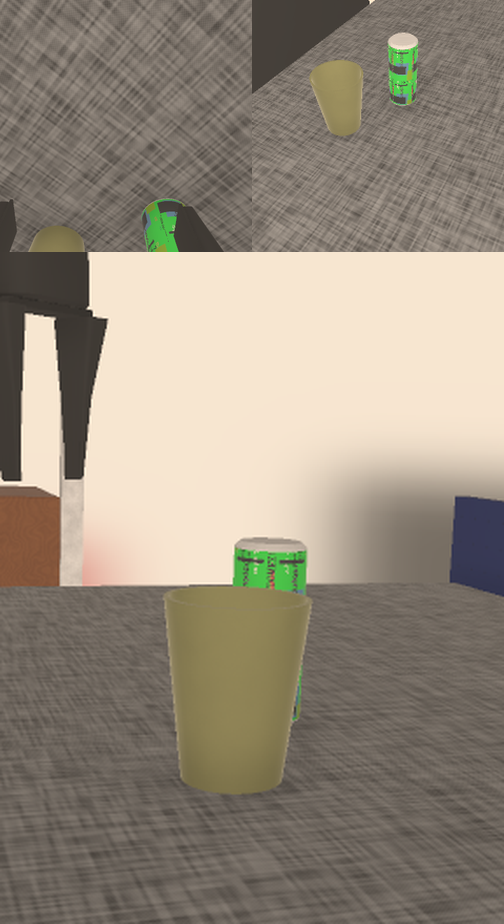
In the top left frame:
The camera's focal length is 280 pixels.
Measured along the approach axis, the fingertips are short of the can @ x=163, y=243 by 0.114 m.
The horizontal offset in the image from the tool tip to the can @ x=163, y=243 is 0.063 m to the right.
